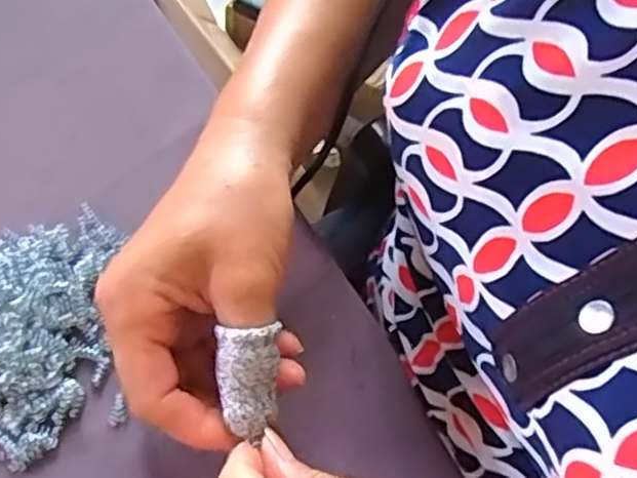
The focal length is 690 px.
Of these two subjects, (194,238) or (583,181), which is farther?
(194,238)

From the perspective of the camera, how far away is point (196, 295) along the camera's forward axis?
26.0cm

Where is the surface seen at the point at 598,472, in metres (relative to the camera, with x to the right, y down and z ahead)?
(0.082, 0.069, 0.208)

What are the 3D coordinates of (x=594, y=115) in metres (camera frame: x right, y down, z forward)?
(0.084, -0.038, 0.215)

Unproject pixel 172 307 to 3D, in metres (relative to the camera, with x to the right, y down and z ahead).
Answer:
(-0.055, 0.026, 0.255)

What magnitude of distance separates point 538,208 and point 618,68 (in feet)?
0.162

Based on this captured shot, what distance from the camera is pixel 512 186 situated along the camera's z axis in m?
0.237

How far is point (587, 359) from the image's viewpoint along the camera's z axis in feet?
0.703

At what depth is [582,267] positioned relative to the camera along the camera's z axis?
22.2 cm

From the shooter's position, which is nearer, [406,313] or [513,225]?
[513,225]

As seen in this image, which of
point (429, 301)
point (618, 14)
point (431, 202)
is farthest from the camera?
point (429, 301)

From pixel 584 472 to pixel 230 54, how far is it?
794mm

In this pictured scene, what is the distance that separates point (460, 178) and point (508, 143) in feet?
0.079

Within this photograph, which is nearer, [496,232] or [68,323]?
[496,232]

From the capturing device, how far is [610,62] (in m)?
0.207

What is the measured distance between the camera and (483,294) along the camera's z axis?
255 millimetres

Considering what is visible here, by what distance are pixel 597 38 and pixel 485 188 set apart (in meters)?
0.059

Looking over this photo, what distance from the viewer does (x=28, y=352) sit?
0.310 m

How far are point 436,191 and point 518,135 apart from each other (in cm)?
4.4

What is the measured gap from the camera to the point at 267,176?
0.271 meters

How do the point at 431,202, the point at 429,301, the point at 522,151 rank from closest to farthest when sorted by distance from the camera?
1. the point at 522,151
2. the point at 431,202
3. the point at 429,301

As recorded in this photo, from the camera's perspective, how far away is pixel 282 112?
0.956 ft

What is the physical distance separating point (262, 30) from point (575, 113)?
0.177 metres
